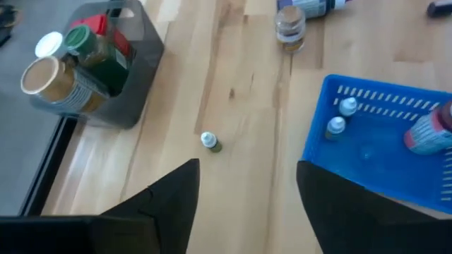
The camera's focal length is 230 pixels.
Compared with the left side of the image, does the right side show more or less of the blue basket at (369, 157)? more
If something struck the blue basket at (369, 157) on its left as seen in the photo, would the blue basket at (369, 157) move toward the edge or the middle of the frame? the edge
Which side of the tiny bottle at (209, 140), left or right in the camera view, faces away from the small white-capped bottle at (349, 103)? left
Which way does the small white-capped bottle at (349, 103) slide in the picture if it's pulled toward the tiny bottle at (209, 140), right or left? left
